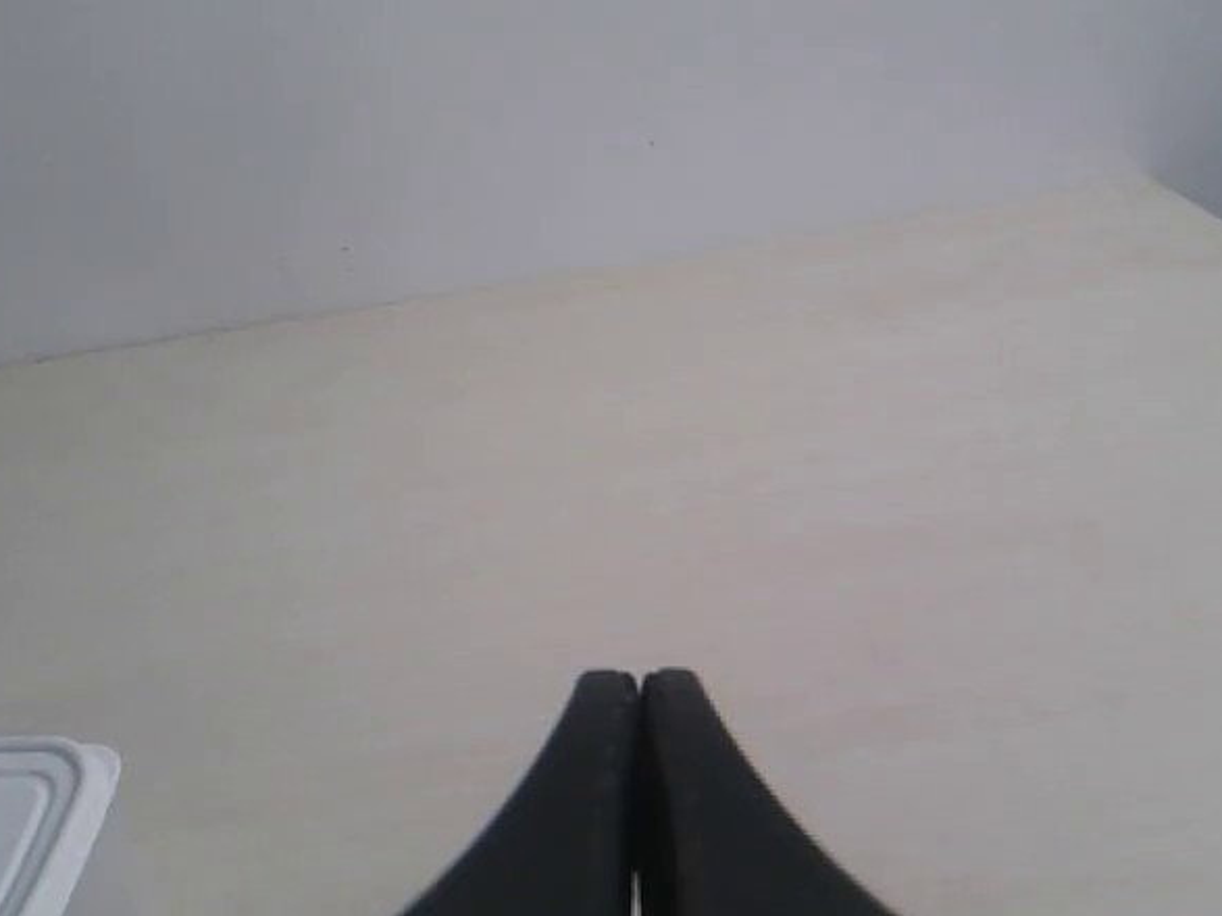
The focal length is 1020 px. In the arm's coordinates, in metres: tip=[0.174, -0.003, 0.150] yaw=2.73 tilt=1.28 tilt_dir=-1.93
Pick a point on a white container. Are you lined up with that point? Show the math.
White container: at (23, 831)
Going straight down, the gripper lands: below the image
Offset right in the image ~ -0.177 m
Offset up in the image ~ 0.081 m
Image right, in the arm's axes = (cos(yaw), sin(yaw)) = (cos(2.73), sin(2.73)) = (-0.916, 0.400)
Image up, in the arm's axes = (-sin(yaw), cos(yaw)) = (-0.400, -0.916)
Move = offset right * image right + offset up * image up = -0.177 * (-0.916, 0.400) + 0.081 * (-0.400, -0.916) = (0.130, -0.145) m
New position = tip + move = (0.174, -0.003) + (0.130, -0.145) = (0.304, -0.148) m
Length of the move = sqrt(0.130**2 + (-0.145)**2) = 0.195 m
Lined up (within 0.02 m)? 0.195 >= 0.02, so no
